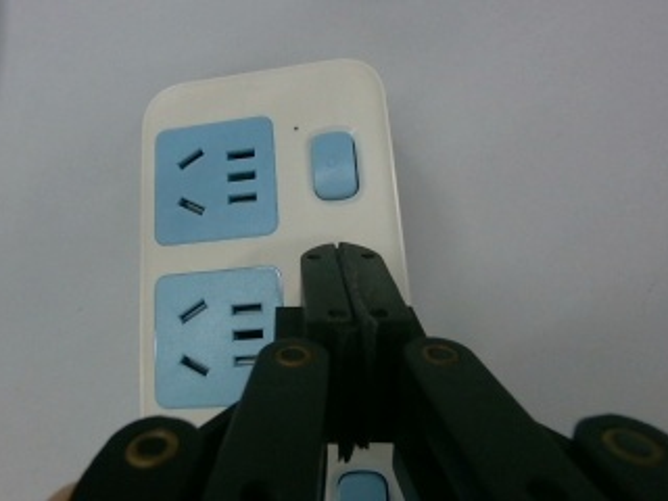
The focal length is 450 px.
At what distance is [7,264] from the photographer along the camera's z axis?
0.503ft

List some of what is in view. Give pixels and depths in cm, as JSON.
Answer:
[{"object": "small blue rocker switch", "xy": [332, 165], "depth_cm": 11.9}]

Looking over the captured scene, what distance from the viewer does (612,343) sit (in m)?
0.134

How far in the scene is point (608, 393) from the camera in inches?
5.17

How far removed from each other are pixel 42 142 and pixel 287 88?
10.4cm

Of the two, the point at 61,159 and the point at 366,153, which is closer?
the point at 366,153

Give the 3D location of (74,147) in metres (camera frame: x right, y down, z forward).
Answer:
(-0.097, -0.039, 0.161)

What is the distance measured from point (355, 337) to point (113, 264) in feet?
0.356

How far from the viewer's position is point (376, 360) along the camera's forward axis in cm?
7.6

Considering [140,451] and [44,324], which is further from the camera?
[44,324]

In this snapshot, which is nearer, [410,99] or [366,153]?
[366,153]

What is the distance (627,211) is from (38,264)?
194mm

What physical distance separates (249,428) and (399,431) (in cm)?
3.1

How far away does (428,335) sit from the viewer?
13.8 cm

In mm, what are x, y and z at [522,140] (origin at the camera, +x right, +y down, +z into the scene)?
(60, -35, 149)

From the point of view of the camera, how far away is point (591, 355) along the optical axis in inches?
5.27

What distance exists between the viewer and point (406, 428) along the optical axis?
0.074 meters

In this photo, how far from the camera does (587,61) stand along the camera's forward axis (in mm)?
153
